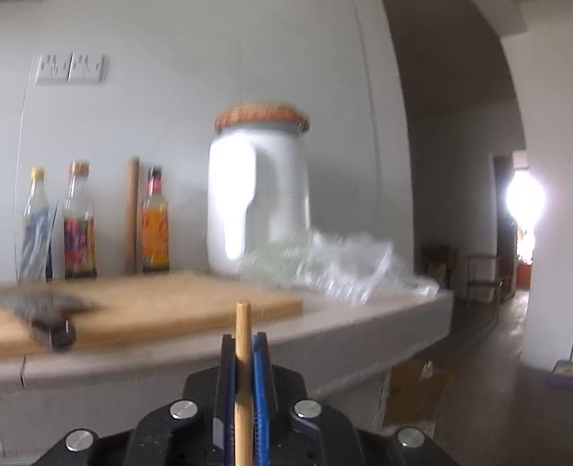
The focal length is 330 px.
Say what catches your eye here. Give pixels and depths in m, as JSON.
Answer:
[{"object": "white jar", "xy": [260, 194], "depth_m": 0.625}, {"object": "counter", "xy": [130, 367], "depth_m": 0.206}, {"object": "wooden chopstick", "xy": [242, 443], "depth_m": 0.095}]

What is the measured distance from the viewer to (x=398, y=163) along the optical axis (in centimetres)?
135.1

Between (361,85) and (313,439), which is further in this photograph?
(361,85)

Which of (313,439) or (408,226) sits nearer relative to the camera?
(313,439)

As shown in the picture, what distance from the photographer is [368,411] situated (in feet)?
1.469

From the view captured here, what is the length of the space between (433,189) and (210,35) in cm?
406.4

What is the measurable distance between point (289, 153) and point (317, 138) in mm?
441

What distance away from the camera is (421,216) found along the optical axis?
4.339m

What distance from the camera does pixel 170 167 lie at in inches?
30.59

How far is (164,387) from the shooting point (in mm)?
219

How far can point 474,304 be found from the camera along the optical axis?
3687 mm

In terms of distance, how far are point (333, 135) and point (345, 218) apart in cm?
29.1

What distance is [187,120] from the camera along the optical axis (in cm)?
80.8

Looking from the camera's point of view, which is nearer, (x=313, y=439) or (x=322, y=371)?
(x=313, y=439)

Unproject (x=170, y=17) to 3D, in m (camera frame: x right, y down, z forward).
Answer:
(-0.306, -0.639, 0.776)

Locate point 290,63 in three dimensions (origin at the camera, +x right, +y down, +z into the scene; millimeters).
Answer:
(29, -572, 1023)

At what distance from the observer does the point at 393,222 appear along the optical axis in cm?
131.6

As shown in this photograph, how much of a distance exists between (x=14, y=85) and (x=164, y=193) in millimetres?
492
